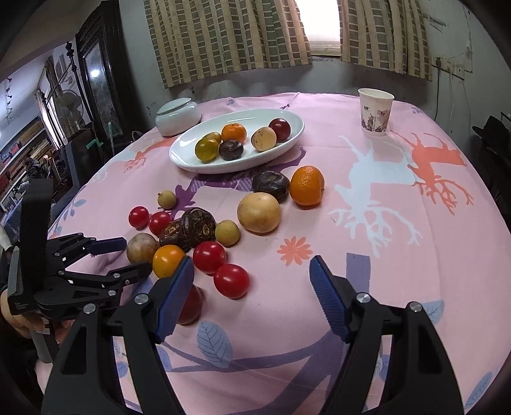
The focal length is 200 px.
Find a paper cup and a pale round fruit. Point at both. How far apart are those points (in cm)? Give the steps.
Paper cup: at (375, 102), depth ~ 25.7 cm
Pale round fruit: at (258, 209), depth ~ 19.3 cm
Offset across the image ~ 27.9 cm
Depth offset = 25.7 - 19.3 = 6.4 cm
Distance = sqrt(offset across the image**2 + depth offset**2) = sqrt(27.9**2 + 6.4**2) = 28.6 cm
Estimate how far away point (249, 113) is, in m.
0.424
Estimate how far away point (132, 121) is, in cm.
121.0
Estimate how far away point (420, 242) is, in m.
0.144
